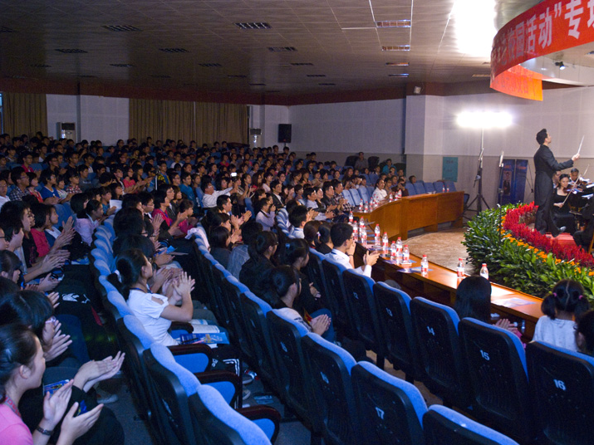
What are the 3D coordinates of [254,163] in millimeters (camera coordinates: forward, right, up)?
(14075, -1111, 1533)

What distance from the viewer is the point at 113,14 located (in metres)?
7.55

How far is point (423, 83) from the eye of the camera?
1540 cm

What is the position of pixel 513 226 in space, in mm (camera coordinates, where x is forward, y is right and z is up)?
(7605, 3039, -53)

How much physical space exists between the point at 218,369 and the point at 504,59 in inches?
195

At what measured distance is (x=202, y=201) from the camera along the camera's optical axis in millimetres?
9484

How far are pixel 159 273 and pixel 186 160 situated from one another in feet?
31.9

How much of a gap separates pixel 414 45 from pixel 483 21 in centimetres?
203

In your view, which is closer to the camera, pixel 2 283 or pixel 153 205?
pixel 2 283

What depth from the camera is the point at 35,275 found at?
4.03 m

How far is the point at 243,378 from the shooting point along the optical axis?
3836 mm

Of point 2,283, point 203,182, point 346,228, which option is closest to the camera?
point 2,283

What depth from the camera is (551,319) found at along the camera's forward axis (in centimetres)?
318

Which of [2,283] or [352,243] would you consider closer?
[2,283]

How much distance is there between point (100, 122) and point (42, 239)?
1335 centimetres

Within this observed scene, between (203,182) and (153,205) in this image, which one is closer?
(153,205)

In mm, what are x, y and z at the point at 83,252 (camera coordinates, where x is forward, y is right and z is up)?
(5482, -2184, -310)

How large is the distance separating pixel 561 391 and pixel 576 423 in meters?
0.15

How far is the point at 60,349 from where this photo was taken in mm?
2580

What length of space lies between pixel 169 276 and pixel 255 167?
9879 mm

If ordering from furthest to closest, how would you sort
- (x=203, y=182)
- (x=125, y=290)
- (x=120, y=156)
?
(x=120, y=156), (x=203, y=182), (x=125, y=290)

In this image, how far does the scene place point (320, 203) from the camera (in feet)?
28.7

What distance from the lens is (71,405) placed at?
86.8 inches
